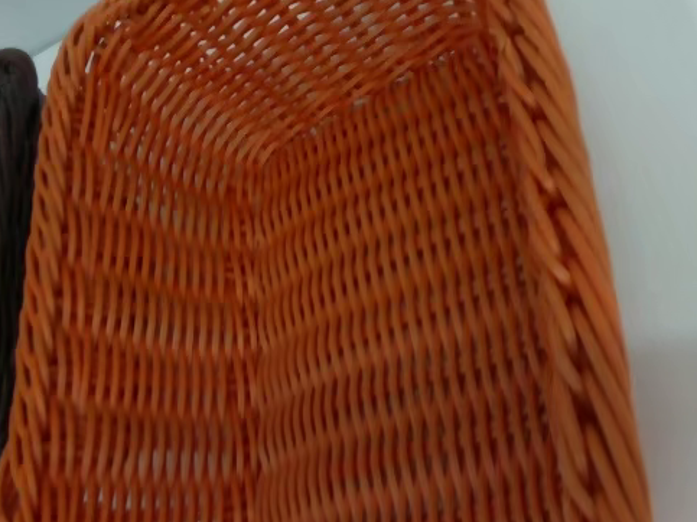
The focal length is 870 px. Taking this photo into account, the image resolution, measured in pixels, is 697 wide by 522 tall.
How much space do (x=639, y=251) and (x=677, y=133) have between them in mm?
39

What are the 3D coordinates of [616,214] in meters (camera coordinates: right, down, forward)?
(0.083, -0.015, 0.268)

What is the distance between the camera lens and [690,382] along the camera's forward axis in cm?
23.9

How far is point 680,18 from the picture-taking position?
27.7 centimetres

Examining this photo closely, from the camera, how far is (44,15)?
495mm

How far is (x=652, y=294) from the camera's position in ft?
0.832

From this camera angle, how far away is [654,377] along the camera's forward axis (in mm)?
246

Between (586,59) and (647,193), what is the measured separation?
0.188ft

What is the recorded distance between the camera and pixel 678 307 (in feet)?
0.811

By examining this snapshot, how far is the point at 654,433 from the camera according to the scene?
0.241 metres

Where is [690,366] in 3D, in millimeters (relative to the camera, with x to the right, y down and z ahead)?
(94, 29, 240)

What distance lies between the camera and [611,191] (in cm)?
27.2

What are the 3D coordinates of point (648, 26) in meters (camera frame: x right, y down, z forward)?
(0.098, -0.077, 0.283)

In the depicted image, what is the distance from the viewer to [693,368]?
0.240 m
